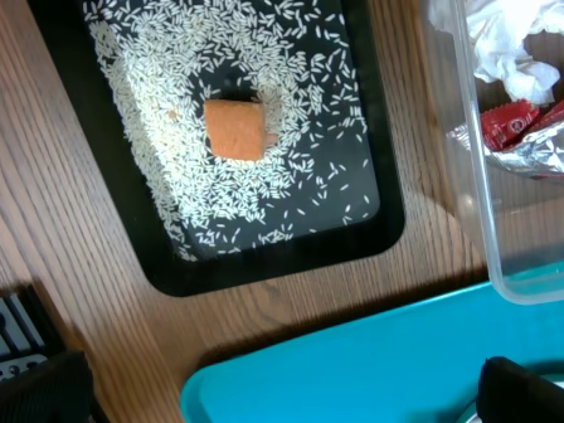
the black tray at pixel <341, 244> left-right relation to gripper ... right
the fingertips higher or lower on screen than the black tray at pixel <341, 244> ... lower
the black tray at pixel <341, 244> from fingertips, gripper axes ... right by 4.2 cm, then down by 7.3 cm, then forward by 19.7 cm
